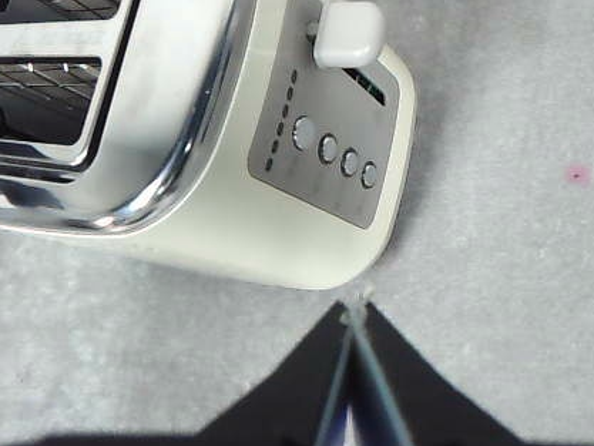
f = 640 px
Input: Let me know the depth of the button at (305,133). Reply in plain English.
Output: The estimated depth of the button at (305,133) from the camera is 0.272 metres.
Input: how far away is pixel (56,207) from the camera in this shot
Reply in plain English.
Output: The photo places pixel (56,207) at a depth of 0.252 metres.
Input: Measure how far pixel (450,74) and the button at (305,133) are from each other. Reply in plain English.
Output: The vector from pixel (450,74) to the button at (305,133) has a length of 0.147 metres.
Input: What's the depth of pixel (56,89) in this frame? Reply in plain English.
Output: Seen from the camera, pixel (56,89) lies at a depth of 0.313 metres.
